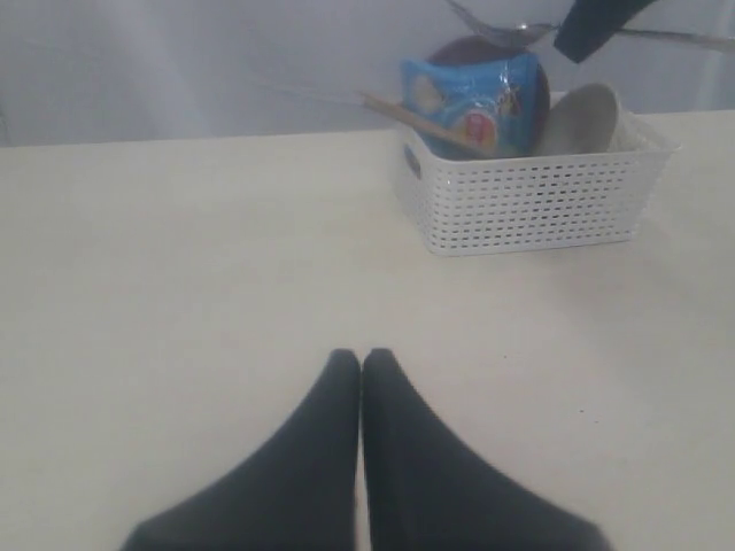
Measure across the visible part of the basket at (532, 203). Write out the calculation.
Physical span ≈ 22.6 cm
Edges: (396, 193), (659, 177)
Apparent span = √((659 − 396)² + (193 − 177)²) = 263 px
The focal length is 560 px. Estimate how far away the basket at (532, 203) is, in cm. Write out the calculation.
Distance from the camera = focal length × physical span / apparent span = 560 × 22.6 / 263 = 48.1 cm
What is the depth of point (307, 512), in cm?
5.8
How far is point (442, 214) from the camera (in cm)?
44.4
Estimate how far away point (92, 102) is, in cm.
65.3
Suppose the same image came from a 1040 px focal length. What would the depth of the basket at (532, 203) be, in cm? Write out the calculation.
Distance from the camera = focal length × physical span / apparent span = 1040 × 22.6 / 263 = 89.4 cm
